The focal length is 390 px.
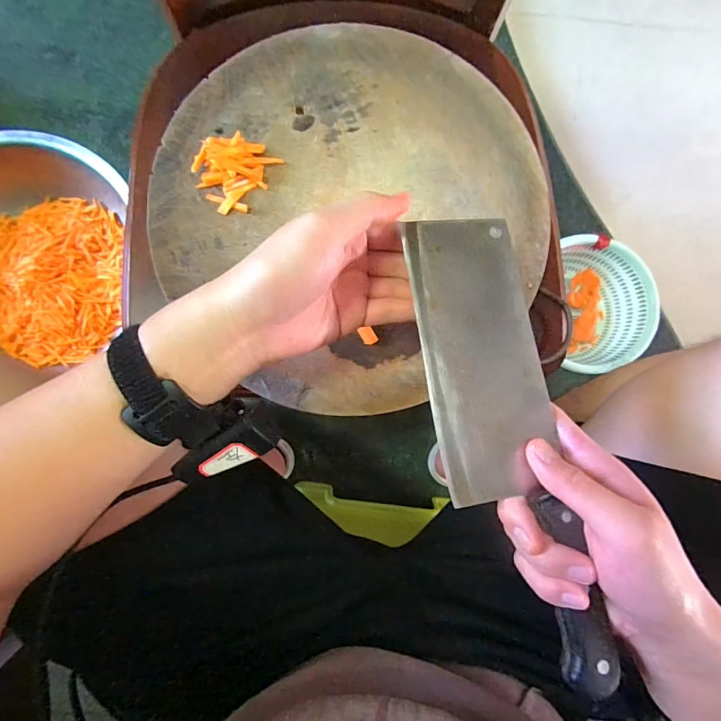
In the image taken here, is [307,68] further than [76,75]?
No

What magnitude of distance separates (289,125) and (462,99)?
0.155 metres

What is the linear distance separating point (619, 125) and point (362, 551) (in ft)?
3.979

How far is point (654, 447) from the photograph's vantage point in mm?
358

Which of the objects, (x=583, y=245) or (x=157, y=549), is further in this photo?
(x=583, y=245)

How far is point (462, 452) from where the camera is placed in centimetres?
23.6

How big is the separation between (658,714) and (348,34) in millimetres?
562

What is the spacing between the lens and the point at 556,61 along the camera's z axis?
3.202 feet

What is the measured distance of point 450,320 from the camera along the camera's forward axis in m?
0.253

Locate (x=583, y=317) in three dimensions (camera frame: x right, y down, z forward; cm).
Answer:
(46.1, -8.8, 81.5)

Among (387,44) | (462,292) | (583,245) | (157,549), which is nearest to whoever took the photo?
(462,292)

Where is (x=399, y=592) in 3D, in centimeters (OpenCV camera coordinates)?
(3.9, 23.2, 39.5)

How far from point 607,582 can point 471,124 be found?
357 millimetres

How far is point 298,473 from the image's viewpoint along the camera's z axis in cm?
76.9

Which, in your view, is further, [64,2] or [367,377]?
[64,2]

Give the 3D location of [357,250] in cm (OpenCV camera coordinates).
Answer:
(-0.2, -7.2, 25.8)

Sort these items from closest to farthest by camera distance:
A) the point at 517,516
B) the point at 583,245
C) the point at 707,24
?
the point at 517,516 → the point at 583,245 → the point at 707,24

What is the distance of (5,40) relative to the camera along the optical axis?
85.5 cm

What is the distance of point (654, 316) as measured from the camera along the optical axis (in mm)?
739

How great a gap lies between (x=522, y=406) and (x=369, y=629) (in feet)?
0.875

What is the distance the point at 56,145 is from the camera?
530 mm

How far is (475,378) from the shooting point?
0.814 ft

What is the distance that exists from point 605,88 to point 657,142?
19.5 cm
